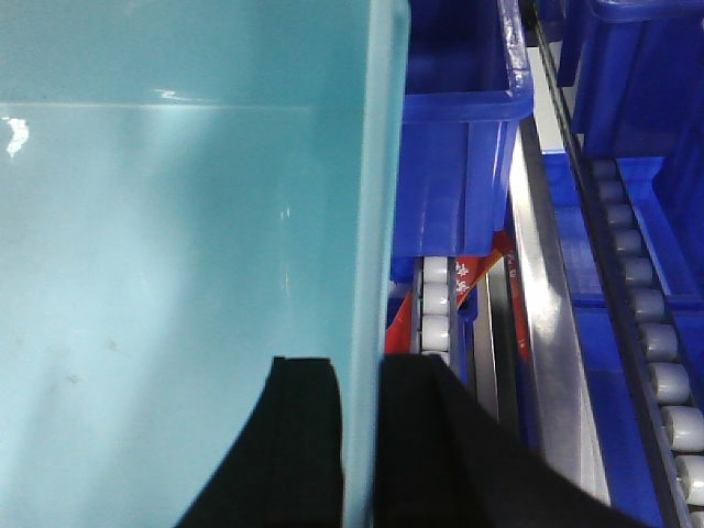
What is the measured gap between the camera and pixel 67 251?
9.13 inches

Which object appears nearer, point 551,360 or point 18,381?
point 18,381

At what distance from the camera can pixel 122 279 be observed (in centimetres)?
23.8

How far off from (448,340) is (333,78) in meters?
0.301

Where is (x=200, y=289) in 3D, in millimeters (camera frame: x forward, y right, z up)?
(238, -66, -19)

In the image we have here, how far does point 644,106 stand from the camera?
1.762ft

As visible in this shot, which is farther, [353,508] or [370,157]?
[370,157]

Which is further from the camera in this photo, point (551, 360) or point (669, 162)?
point (669, 162)

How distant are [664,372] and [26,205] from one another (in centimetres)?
44.3

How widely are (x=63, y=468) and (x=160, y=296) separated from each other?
0.081 meters

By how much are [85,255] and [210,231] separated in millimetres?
53

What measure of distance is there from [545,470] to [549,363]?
371 millimetres

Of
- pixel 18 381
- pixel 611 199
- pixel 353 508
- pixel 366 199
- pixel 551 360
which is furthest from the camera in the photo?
pixel 611 199

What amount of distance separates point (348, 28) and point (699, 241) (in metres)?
0.429

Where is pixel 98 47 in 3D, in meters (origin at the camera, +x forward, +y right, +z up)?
(0.250, -0.115, 0.090)

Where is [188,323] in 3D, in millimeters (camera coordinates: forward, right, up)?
(238, -71, -34)

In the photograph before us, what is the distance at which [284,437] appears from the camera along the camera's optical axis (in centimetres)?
8.8

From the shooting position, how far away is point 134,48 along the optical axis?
250 millimetres

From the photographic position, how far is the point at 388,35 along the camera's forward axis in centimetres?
15.5

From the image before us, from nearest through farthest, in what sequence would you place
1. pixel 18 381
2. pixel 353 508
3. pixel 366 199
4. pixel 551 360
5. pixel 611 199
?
pixel 353 508 < pixel 366 199 < pixel 18 381 < pixel 551 360 < pixel 611 199

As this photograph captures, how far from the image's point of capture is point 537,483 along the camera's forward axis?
0.236 ft

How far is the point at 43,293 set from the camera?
0.764ft

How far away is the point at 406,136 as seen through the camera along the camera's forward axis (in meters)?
0.399
